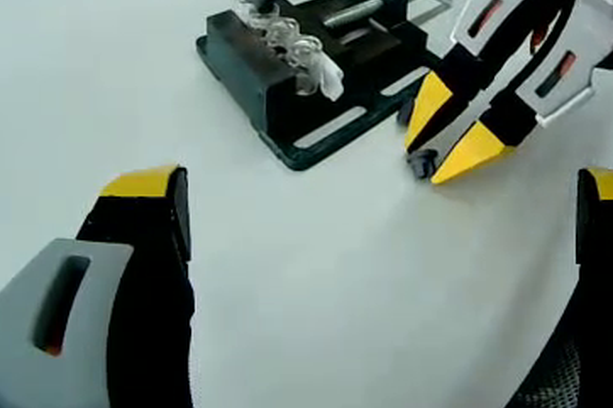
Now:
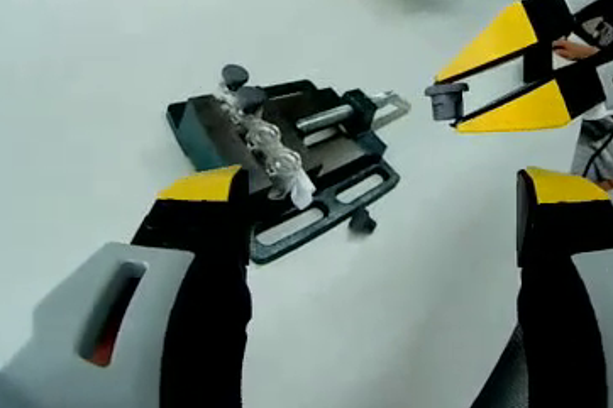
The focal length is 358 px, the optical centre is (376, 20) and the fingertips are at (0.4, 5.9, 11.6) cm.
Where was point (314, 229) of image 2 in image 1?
[358, 126]
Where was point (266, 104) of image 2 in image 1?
[288, 8]
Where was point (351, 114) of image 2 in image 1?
[381, 6]
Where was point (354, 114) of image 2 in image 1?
[384, 5]
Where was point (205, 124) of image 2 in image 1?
[227, 37]
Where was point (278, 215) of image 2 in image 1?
[318, 117]
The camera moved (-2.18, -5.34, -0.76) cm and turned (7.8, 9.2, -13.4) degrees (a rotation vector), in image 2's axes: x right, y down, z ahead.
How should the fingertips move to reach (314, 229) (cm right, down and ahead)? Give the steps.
Match in image 1: (358, 126)
Lens distortion: too large to triangulate
Estimated depth ≈ 20.3 cm
Right of the camera ≈ -4.1 cm
Down from the camera ≈ 13.7 cm
From the fingertips = (right, down, depth) - fingertips = (-4.1, 13.7, 20.3) - (0.4, 5.9, 11.6) = (-4.5, 7.8, 8.7) cm
Between the fingers? no
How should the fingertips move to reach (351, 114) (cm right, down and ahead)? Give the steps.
Match in image 1: (381, 6)
Lens distortion: small
Without the rotation = (381, 6) rotated by (-7.8, -9.2, 13.4) degrees = (321, 49)
Shift in y = 49 - 114 = -65 px
Pixels from centre = 49 - 20 = 29 px
Depth = (focal length · move down - pixels from centre · move ahead) / shift = (358 · (-5.34) - 29 · (-0.76)) / (-65) = (-1911.72 - (-22.04)) / (-65) = -1889.68 / (-65) = 29.1 cm
Right of the camera ≈ -2.1 cm
Down from the camera ≈ 7.8 cm
From the fingertips = (right, down, depth) - fingertips = (-2.1, 7.8, 29.1) - (0.4, 5.9, 11.6) = (-2.5, 1.9, 17.5) cm
Between the fingers? no
